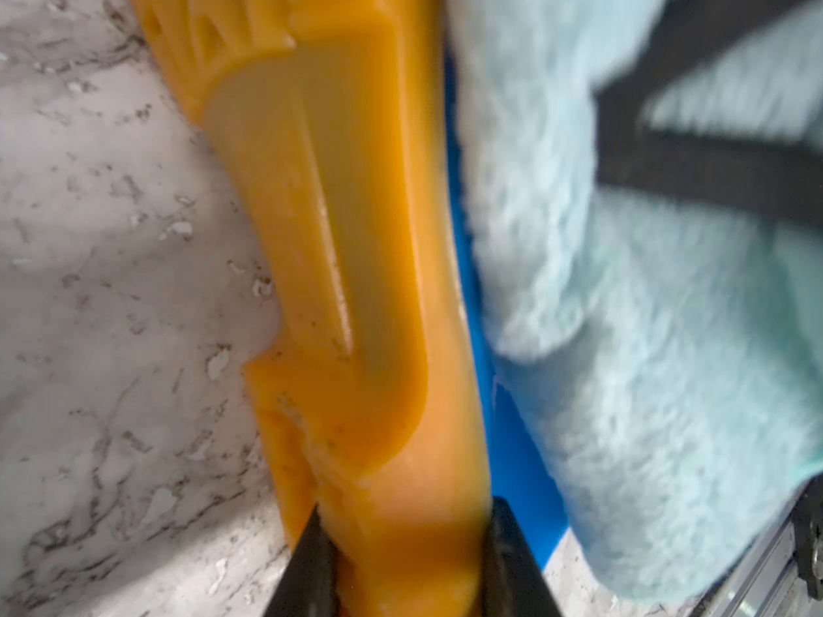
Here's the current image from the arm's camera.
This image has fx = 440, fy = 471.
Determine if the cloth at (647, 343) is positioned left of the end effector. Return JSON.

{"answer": false}

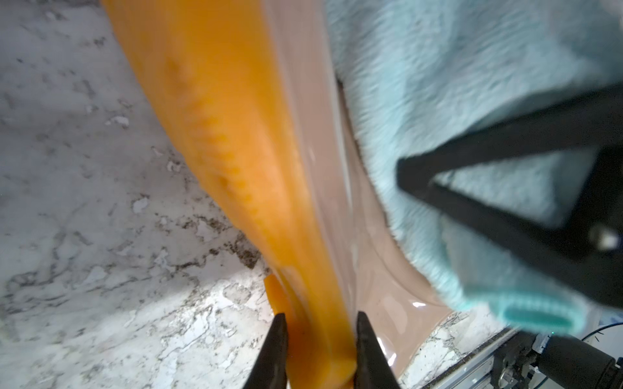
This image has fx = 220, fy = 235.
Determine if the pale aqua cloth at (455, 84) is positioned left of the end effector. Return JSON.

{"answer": false}

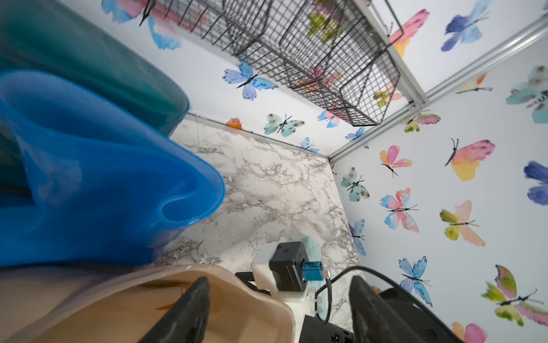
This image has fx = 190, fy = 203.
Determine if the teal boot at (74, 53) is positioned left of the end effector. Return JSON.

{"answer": true}

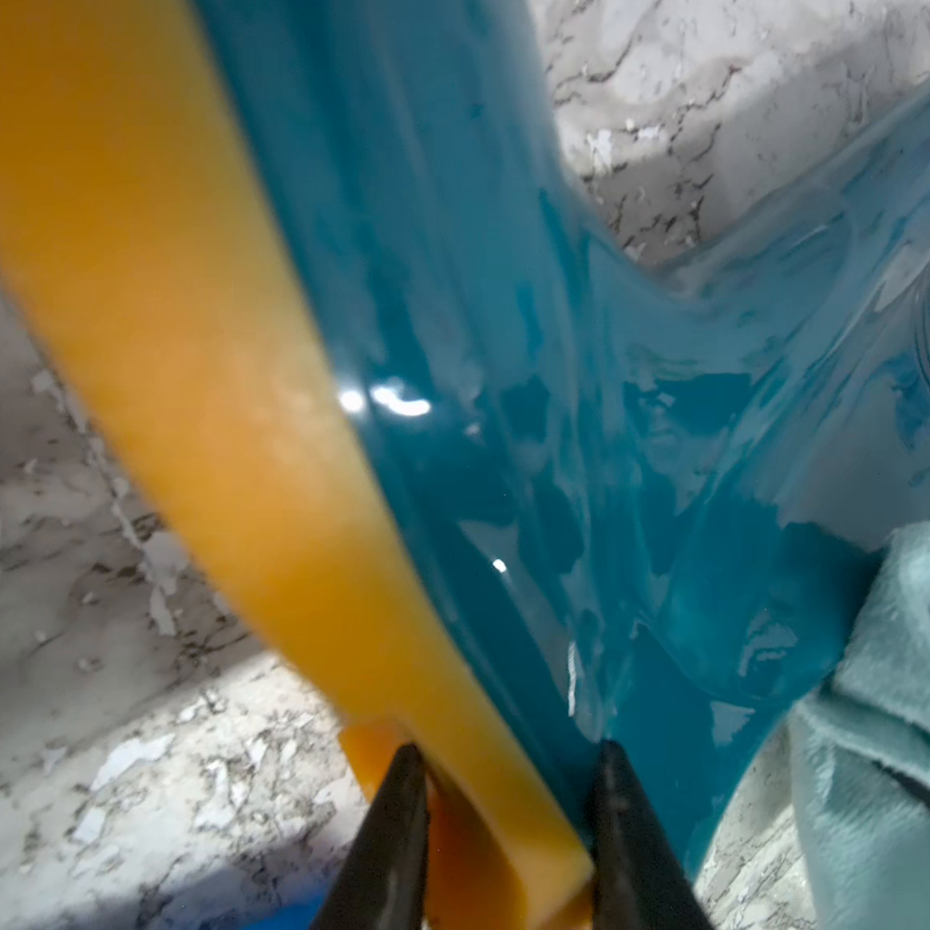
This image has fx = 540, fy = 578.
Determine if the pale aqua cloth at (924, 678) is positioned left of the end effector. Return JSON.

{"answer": false}

